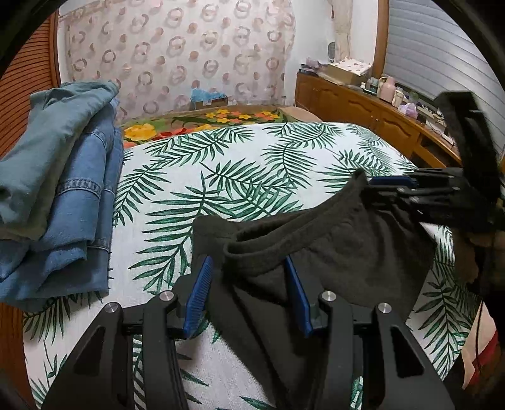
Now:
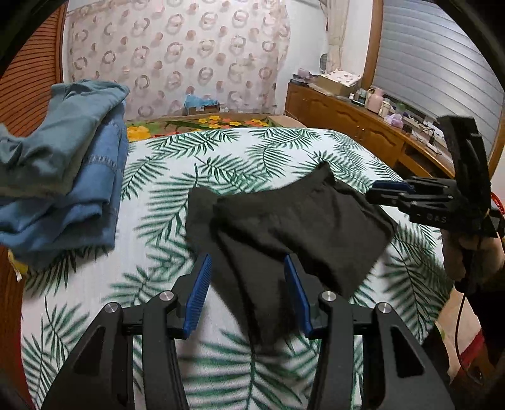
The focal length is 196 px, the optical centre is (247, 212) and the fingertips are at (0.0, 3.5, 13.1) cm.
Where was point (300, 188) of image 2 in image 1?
[336, 209]
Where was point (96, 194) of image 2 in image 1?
[74, 235]
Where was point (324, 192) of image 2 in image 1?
[362, 211]
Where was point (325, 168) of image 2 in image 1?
[362, 178]
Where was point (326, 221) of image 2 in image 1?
[366, 251]
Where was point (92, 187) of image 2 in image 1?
[70, 225]
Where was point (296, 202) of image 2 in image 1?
[333, 229]
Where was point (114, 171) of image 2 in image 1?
[98, 196]
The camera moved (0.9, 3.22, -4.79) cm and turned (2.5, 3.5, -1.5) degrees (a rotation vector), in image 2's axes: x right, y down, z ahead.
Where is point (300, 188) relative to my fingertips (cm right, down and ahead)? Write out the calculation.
In image 1: (336, 209)
Lens distortion: small
Corrected for the turn = (336, 209) rotated by (-2.5, -3.5, 1.5) degrees = (322, 220)
Parallax in y = 220 - 188 = 32 px
Pixels from centre = 220 - 212 = 8 px
Depth = (focal length · move down - pixels from centre · move ahead) / parallax = (196 · 3.22 - 8 · (-4.79)) / 32 = (631.12 - (-38.32)) / 32 = 669.44 / 32 = 20.9 cm
Right of the camera ≈ 5.8 cm
Down from the camera ≈ -2.6 cm
Offset = (right, down, depth) - fingertips = (5.8, -2.6, 20.9) - (0.0, 3.5, 13.1) = (5.8, -6.1, 7.8) cm
Between the fingers? no
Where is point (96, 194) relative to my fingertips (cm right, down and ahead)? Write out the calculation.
In image 1: (74, 235)
Lens distortion: too large to triangulate
Estimated depth ≈ 13.6 cm
Right of the camera ≈ -13.6 cm
Down from the camera ≈ -1.6 cm
Offset = (right, down, depth) - fingertips = (-13.6, -1.6, 13.6) - (0.0, 3.5, 13.1) = (-13.6, -5.1, 0.5) cm
Between the fingers? no
